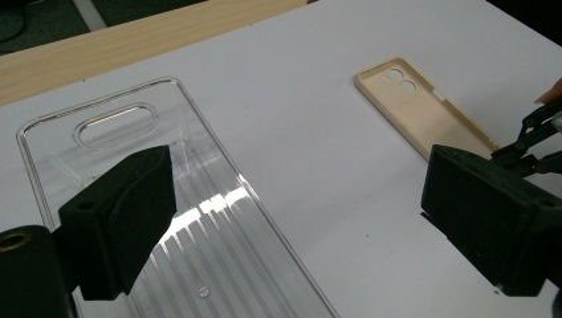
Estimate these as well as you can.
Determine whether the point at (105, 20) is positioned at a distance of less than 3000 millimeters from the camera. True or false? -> True
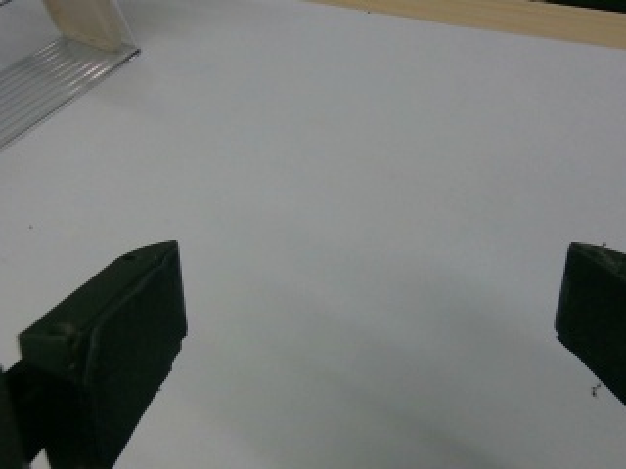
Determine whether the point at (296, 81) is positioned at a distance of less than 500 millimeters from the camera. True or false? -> True
